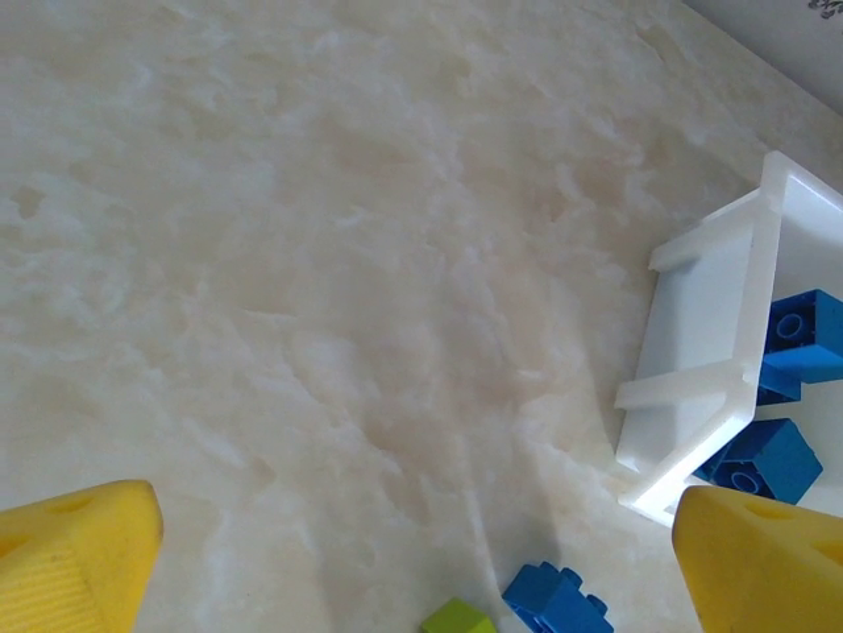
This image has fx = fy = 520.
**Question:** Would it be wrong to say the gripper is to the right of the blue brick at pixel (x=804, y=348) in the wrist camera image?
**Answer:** Yes

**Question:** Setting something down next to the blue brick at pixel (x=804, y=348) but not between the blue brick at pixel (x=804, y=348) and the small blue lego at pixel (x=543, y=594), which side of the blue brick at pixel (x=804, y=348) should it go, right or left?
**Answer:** Right

